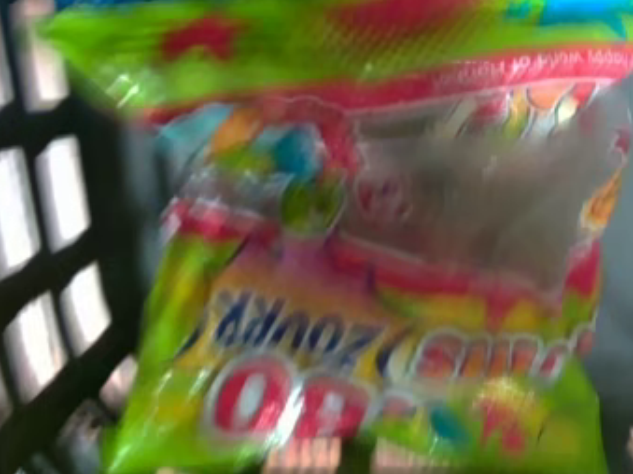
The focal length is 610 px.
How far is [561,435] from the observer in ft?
0.54

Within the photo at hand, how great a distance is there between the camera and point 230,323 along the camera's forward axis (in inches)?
6.37

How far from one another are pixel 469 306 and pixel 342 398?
4.2 cm

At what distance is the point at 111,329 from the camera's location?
7.19 inches

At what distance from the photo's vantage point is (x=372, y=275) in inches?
6.38

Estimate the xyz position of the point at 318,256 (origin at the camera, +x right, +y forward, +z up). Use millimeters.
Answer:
(1, 162, -5)

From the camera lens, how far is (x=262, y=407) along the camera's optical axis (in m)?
0.16

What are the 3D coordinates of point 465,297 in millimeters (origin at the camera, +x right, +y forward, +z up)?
(40, 162, -16)

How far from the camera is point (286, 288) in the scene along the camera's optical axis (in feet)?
0.53

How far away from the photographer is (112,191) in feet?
0.58

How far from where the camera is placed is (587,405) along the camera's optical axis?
0.17 meters

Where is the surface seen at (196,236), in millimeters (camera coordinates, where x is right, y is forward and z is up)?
(-32, 164, 0)

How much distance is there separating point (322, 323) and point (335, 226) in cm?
2.6

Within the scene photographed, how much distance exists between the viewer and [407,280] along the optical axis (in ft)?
0.53
